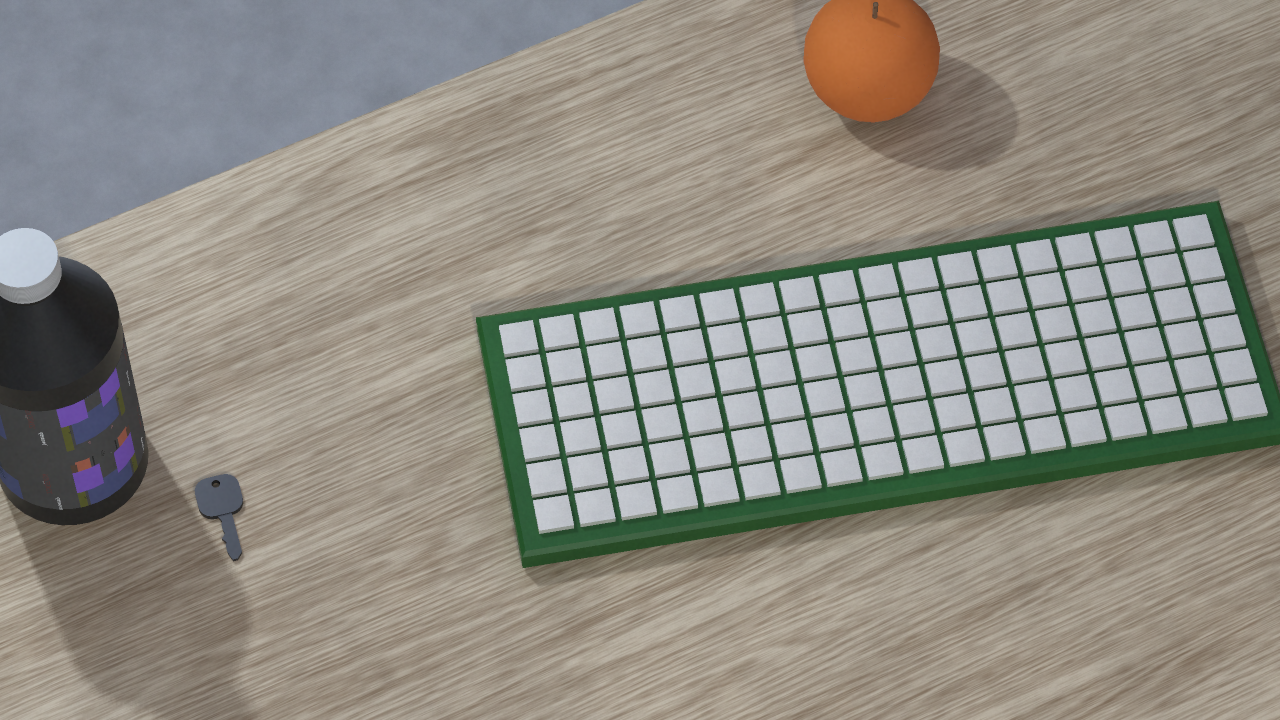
Looking through the camera, the key located at (222, 507) is about 1.80 meters away.
From the lens, the keyboard located at (876, 383) is about 1.81 meters away.
The vector from the spot at (111, 716) to the keyboard located at (876, 383) has a length of 0.38 meters.
The distance between the camera and the bottle located at (64, 388) comes out to 1.70 meters.
